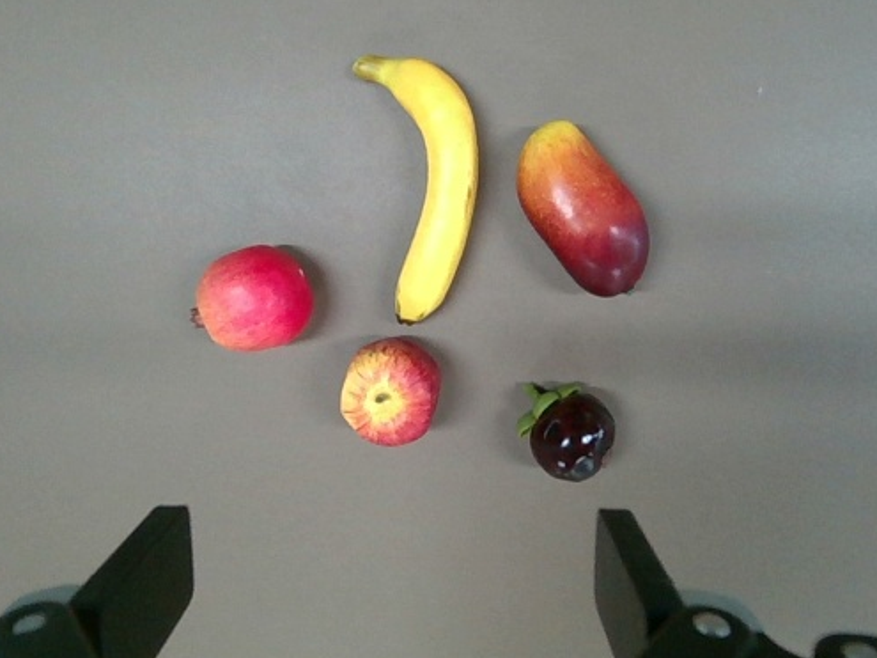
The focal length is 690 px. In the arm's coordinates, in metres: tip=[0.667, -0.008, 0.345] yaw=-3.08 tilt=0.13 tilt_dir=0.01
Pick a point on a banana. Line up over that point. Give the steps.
Banana: pixel (440, 178)
Going straight down, the gripper lands at: (484, 329)
Error right in the picture ≈ -0.025 m
Error up in the picture ≈ 0.109 m
Picture right, in the arm's axes = (cos(yaw), sin(yaw)) = (cos(-3.08), sin(-3.08)) = (-0.998, -0.062)
Picture up, in the arm's axes = (-sin(yaw), cos(yaw)) = (0.062, -0.998)
Move = error right × picture right + error up × picture up = -0.025 × (-0.998, -0.062) + 0.109 × (0.062, -0.998) = (0.032, -0.107) m
Target = tip + move = (0.667, -0.008) + (0.032, -0.107) = (0.699, -0.115) m
Length of the move = √(0.032² + (-0.107)²) = 0.112 m
Lined up already (within 0.02 m)? 0.112 ≥ 0.02, so no
